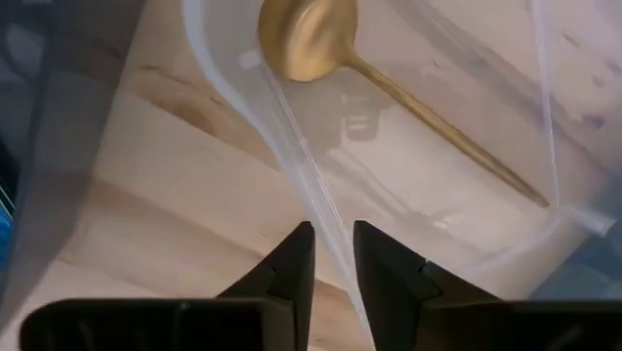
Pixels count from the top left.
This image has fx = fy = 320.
How much more distant from the viewpoint is pixel [262, 181] than the gold spoon at [320, 36] (inches)?
0.8 in.
camera to pixel [327, 257] distance pls
Report lengths in inches.
6.4 in.
Is the separation between pixel [569, 157] and the camera under 10 in? Write 1 for yes and 0 for no.
1
So how far away from us is pixel [283, 256] in this picture (inches)?
3.0 in.
Tell me how far into the scene pixel [457, 291] sits, measured from the camera. Report lengths in inches.
2.4 in.
Depth check: is pixel [192, 285] in front of pixel [53, 16] from the camera's point of view? Write 1 for yes and 0 for no.
0
